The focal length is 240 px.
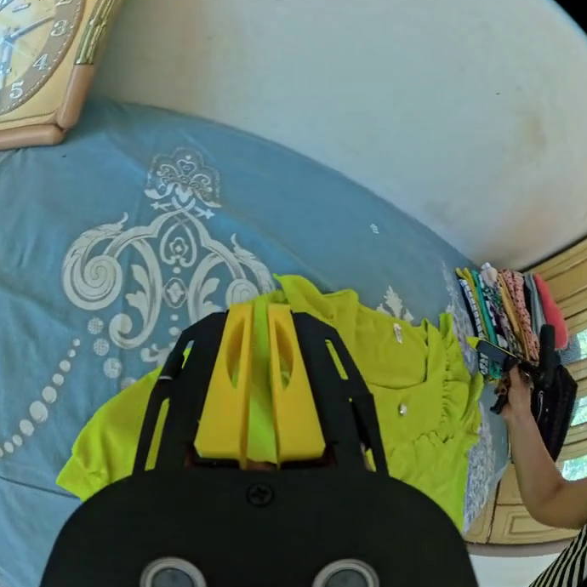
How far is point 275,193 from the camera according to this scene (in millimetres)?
394

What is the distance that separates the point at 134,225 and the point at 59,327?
146 millimetres

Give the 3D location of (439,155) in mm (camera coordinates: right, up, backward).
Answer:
(391, 364, -514)

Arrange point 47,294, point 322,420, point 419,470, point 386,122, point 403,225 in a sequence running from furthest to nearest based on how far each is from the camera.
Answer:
1. point 403,225
2. point 386,122
3. point 419,470
4. point 47,294
5. point 322,420

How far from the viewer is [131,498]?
0.113 ft

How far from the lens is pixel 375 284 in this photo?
452 millimetres

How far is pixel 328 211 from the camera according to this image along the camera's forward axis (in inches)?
17.99

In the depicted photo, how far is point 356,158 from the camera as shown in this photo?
1.746 feet

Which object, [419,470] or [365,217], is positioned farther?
[365,217]

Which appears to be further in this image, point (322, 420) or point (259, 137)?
point (259, 137)

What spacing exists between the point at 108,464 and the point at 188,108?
1.851 ft

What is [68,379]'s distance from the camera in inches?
5.84

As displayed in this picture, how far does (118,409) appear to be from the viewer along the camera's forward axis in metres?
0.158

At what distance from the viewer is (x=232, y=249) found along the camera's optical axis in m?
0.305

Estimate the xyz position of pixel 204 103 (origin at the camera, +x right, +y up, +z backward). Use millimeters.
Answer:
(-156, 375, -361)

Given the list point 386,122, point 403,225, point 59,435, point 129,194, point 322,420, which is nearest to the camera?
point 322,420

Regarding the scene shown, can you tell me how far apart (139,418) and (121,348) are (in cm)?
7.2

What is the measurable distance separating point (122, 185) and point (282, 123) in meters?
0.347

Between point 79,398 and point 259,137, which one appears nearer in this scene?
point 79,398

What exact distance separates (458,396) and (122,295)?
0.698 m

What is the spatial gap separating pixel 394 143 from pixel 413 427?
2.008 ft

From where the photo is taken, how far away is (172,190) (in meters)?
0.285

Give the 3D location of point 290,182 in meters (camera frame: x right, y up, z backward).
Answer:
(-0.001, 0.211, -0.431)
